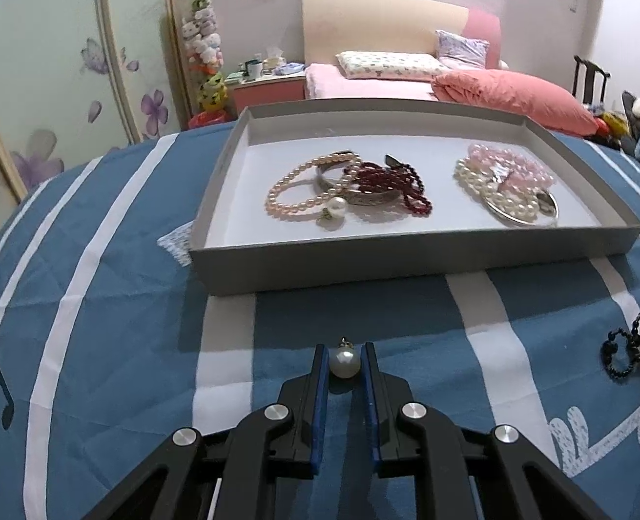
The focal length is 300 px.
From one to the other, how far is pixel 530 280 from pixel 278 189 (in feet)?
0.59

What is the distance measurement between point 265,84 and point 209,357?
73.43 inches

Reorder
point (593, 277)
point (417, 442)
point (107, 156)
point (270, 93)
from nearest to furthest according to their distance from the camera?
point (417, 442), point (593, 277), point (107, 156), point (270, 93)

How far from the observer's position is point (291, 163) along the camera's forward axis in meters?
0.24

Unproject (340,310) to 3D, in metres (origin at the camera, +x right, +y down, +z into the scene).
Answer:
(0.010, 0.025, 0.145)

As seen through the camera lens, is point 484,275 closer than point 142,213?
Yes

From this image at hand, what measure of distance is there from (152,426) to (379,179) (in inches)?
7.70

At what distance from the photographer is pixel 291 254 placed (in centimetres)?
13.3

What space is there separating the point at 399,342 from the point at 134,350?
13.6 centimetres

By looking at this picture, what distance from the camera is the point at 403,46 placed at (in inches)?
65.15

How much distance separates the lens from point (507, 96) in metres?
0.88

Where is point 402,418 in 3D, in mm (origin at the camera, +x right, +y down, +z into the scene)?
(21, 42, 70)

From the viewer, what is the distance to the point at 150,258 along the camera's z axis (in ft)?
0.59

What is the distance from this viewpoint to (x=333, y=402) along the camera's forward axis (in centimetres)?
11.4

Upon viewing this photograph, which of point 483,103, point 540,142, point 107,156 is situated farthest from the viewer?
point 483,103

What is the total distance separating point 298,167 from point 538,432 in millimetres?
224

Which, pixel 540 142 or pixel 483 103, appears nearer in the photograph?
pixel 540 142

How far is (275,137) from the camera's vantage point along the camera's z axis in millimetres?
278

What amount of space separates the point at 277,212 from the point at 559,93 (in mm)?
1471

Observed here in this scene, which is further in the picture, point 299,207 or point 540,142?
point 540,142

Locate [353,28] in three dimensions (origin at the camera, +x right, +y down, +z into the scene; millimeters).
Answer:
(180, -1555, 1570)

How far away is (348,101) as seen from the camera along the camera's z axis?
0.27 m

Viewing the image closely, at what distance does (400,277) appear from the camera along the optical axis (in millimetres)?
156
